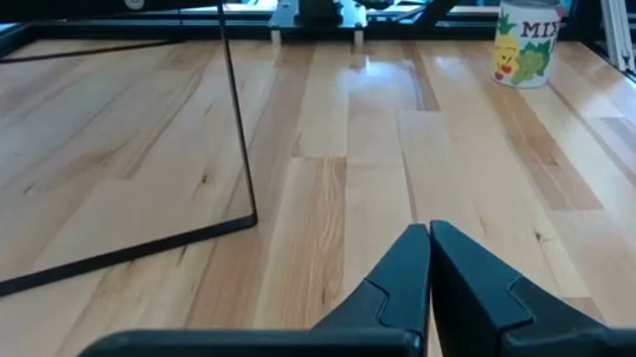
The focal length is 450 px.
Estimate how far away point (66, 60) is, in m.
0.513
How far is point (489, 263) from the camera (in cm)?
8.1
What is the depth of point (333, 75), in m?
0.495
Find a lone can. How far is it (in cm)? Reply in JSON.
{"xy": [525, 40], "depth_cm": 44.8}
